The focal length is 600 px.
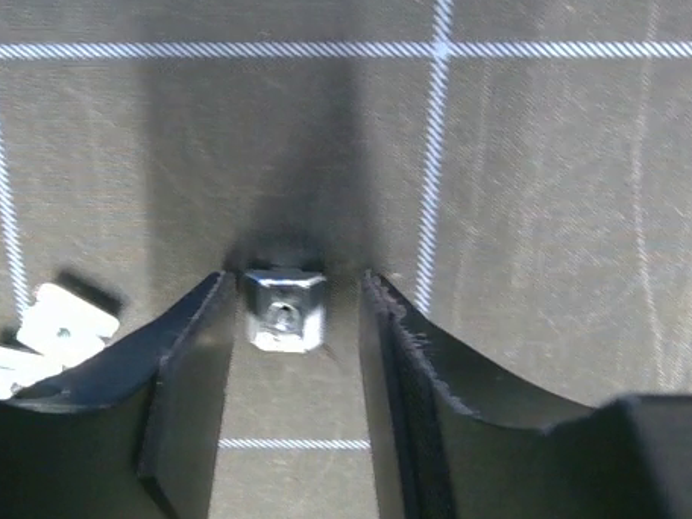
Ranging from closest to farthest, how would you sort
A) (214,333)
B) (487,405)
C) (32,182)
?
(487,405), (214,333), (32,182)

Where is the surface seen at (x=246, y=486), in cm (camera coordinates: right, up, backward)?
(-3.0, -6.7, -17.8)

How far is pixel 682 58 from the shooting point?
5.31 inches

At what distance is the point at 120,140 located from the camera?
13.6 cm

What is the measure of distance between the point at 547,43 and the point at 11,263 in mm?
141

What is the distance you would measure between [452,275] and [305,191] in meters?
0.043

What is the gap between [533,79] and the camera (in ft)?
0.443

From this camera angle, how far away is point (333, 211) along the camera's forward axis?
0.145m

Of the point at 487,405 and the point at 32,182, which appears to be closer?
the point at 487,405

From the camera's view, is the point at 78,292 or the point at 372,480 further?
the point at 372,480

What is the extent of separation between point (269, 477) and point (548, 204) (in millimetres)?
110

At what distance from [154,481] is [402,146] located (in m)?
0.093

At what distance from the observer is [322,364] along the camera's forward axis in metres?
0.163

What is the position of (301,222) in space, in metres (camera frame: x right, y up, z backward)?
(-0.011, 0.009, -0.146)

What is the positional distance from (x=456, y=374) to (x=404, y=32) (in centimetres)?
8.0

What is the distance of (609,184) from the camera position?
0.146m

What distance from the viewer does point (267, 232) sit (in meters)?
0.147

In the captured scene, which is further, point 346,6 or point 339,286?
point 339,286

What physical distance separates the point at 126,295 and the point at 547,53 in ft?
0.386

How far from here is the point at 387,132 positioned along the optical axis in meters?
0.138

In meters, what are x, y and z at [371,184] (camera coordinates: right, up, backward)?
(0.006, 0.018, -0.143)

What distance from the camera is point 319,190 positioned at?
5.63 inches

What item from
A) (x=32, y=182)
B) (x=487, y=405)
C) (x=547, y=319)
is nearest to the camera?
(x=487, y=405)
